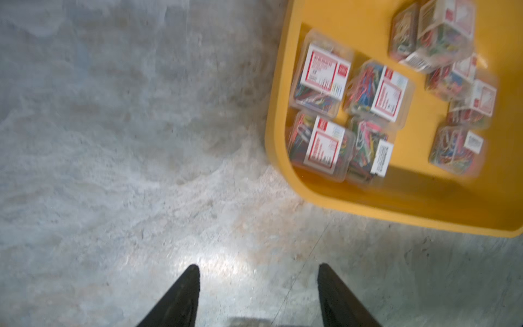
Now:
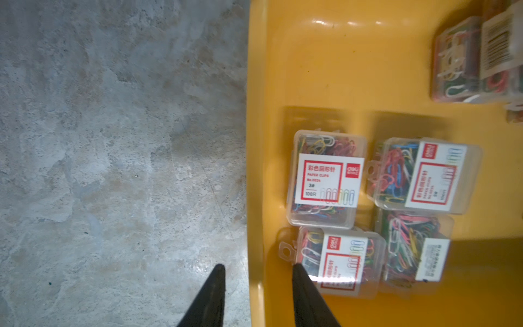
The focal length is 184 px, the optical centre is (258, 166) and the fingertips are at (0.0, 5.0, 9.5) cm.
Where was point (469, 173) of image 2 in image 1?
[407, 101]
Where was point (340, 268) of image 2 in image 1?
[324, 146]
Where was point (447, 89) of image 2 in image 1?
[398, 47]
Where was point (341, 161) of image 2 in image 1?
[337, 60]
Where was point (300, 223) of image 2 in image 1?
[300, 102]
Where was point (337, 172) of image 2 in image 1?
[333, 68]
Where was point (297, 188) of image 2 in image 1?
[303, 71]
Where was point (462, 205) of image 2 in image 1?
[402, 122]
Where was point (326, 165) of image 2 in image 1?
[326, 60]
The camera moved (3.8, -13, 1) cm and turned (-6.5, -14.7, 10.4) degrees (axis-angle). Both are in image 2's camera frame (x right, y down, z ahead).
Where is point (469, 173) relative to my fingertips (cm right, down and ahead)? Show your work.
In image 1: (407, 101)
Lens distortion: small
Corrected for the turn = (407, 101) rotated by (6.5, 14.7, -10.4) degrees = (500, 9)
Shift in y = 9 - 173 = -164 px
Pixels from centre = 9 - 166 = -157 px
Depth = (focal length × move down - pixels from centre × move ahead) / shift = (184 × (-13) - (-157) × 1) / (-164) = (-2392 - (-157)) / (-164) = -2235 / (-164) = 13.6 cm
Right of the camera ≈ 15.7 cm
Down from the camera ≈ 0.4 cm
From the fingertips = (right, down, depth) - fingertips = (15.7, 0.4, 13.6) - (0.0, 5.0, 9.5) = (15.7, -4.6, 4.1) cm
Between the fingers? no
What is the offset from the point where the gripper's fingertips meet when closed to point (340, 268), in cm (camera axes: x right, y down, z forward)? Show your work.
In image 1: (324, 146)
Lens distortion: small
Corrected for the turn = (324, 146) rotated by (6.5, 14.7, -10.4) degrees = (379, 102)
Shift in y = 102 - 268 = -166 px
Pixels from centre = 102 - 166 = -64 px
Depth = (focal length × move down - pixels from centre × move ahead) / shift = (184 × (-13) - (-64) × 1) / (-166) = (-2392 - (-64)) / (-166) = -2328 / (-166) = 14.0 cm
Right of the camera ≈ 6.3 cm
Down from the camera ≈ 7.2 cm
From the fingertips = (right, down, depth) - fingertips = (6.3, 7.2, 14.0) - (0.0, 5.0, 9.5) = (6.3, 2.2, 4.5) cm
Between the fingers? no
